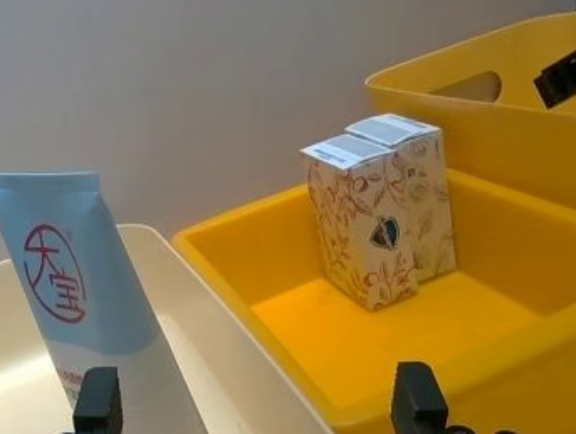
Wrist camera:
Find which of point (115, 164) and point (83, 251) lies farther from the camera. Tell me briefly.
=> I'd go with point (115, 164).
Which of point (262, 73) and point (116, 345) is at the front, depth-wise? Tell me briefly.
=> Point (116, 345).
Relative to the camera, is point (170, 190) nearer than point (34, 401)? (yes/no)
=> no
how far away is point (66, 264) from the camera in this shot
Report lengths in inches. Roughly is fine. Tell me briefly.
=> Around 9 inches.
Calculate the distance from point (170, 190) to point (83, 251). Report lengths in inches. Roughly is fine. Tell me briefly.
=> 11 inches
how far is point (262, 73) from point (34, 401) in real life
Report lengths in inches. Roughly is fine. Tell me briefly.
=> Roughly 11 inches.
